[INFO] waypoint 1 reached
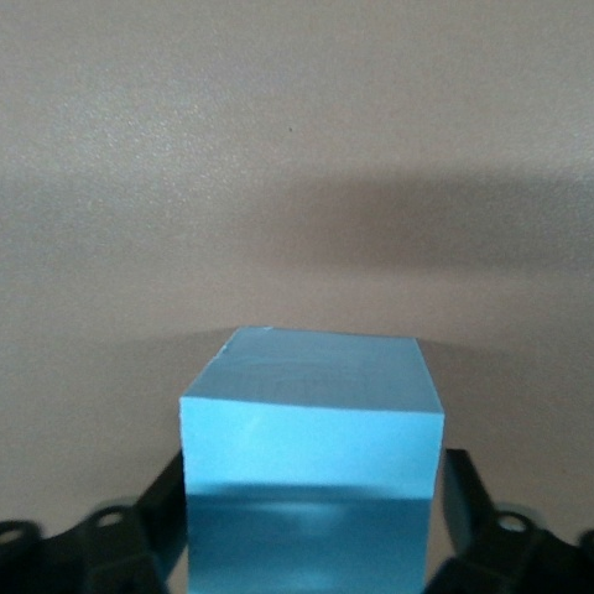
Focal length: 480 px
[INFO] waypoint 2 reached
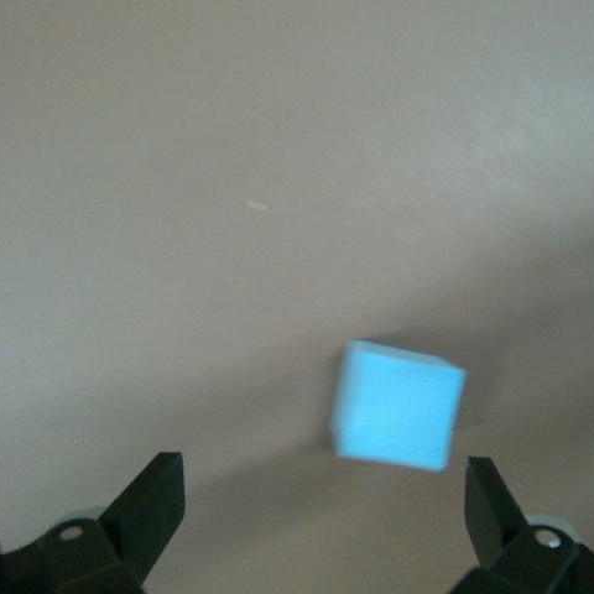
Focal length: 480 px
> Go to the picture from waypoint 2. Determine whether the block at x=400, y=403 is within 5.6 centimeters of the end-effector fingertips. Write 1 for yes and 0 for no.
0
